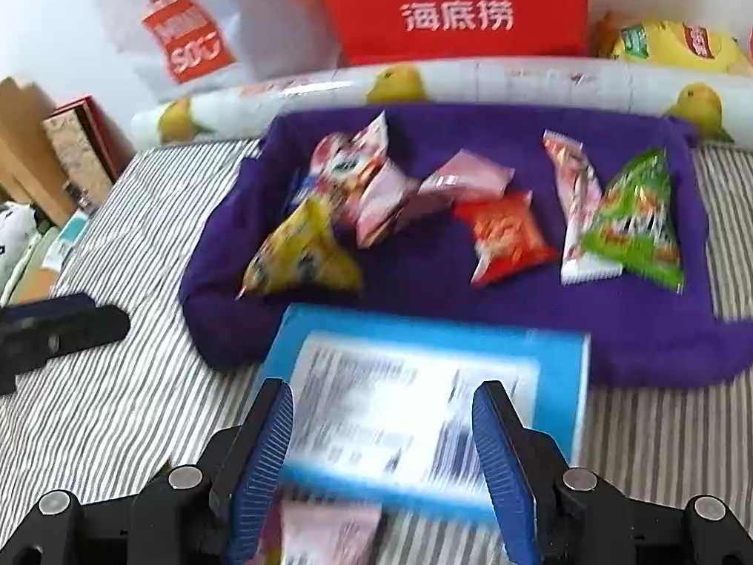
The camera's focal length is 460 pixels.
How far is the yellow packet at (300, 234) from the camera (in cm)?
29.7
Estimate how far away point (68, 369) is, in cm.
33.4
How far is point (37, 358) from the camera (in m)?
0.135
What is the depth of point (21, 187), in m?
0.841
